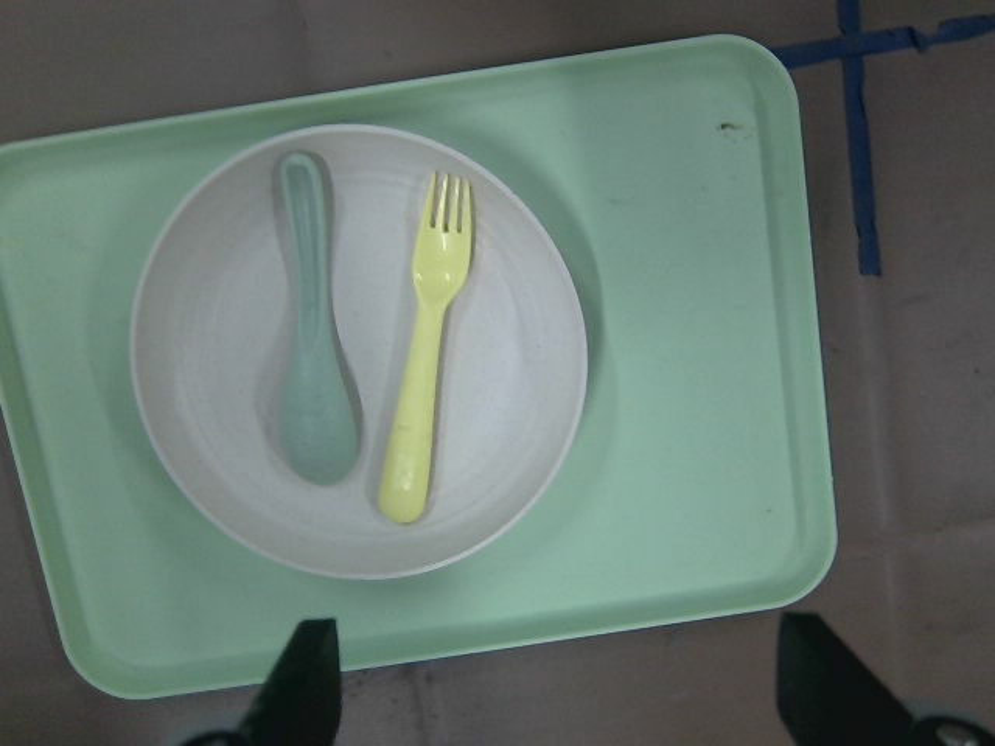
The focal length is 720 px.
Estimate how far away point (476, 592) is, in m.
0.354
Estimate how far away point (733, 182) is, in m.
0.328
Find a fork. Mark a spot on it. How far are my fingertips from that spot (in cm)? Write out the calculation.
Where the fingertips would meet: at (554, 635), depth ~ 16.0 cm
Fork: at (443, 244), depth ~ 32.0 cm
Forward = object depth - fingertip depth = 32.0 - 16.0 = 16.0 cm
Right of the fingertips ~ -3.7 cm
Down from the fingertips ~ -11.6 cm
Total distance = sqrt(forward**2 + right**2 + down**2) = sqrt(16.0**2 + (-3.7)**2 + (-11.6)**2) = 20.1 cm
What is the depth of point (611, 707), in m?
0.366
